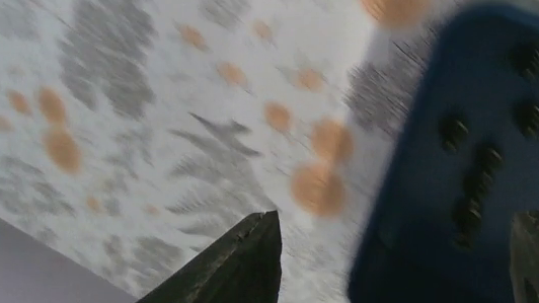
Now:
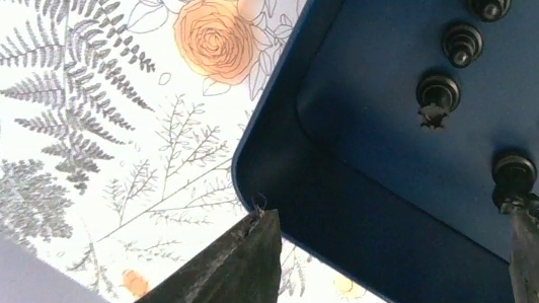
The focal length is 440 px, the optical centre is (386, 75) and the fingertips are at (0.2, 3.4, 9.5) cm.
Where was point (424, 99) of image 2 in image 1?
[457, 225]
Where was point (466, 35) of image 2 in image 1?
[479, 181]
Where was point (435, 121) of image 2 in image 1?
[463, 242]
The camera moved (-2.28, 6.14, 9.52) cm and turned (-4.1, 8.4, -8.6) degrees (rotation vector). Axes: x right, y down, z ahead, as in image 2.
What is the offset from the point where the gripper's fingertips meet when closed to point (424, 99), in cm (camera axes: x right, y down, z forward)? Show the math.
In image 1: (457, 225)
Lens distortion: small
With the camera's turn undone = (457, 225) rotated by (4.1, -8.4, 8.6) degrees = (371, 193)
Shift in y = 193 - 99 = 94 px
Pixels from centre = 193 - 75 = 118 px
Depth = (focal length · move down - pixels from centre · move ahead) / shift = (440 · 6.14 - 118 · 9.52) / 94 = (2701.6 - 1123.36) / 94 = 1578.24 / 94 = 16.8 cm
Right of the camera = (x - centre x) · depth / focal length = (424 - 386) · 16.8 / 440 = 1.5 cm
Down from the camera = (y - centre y) · depth / focal length = (99 - 75) · 16.8 / 440 = 0.9 cm
Offset = (right, down, depth) - fingertips = (1.5, 0.9, 16.8) - (0.2, 3.4, 9.5) = (1.3, -2.5, 7.3) cm
Between the fingers? no
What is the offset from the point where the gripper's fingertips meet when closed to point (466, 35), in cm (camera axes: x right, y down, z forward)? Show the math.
In image 1: (479, 181)
Lens distortion: small
With the camera's turn undone = (479, 181) rotated by (4.1, -8.4, 8.6) degrees = (399, 154)
Shift in y = 154 - 35 = 119 px
Pixels from centre = 154 - 75 = 79 px
Depth = (focal length · move down - pixels from centre · move ahead) / shift = (440 · 6.14 - 79 · 9.52) / 119 = (2701.6 - 752.08) / 119 = 1949.52 / 119 = 16.4 cm
Right of the camera = (x - centre x) · depth / focal length = (466 - 386) · 16.4 / 440 = 3.0 cm
Down from the camera = (y - centre y) · depth / focal length = (35 - 75) · 16.4 / 440 = -1.5 cm
Offset = (right, down, depth) - fingertips = (3.0, -1.5, 16.4) - (0.2, 3.4, 9.5) = (2.8, -4.9, 6.9) cm
Between the fingers? no
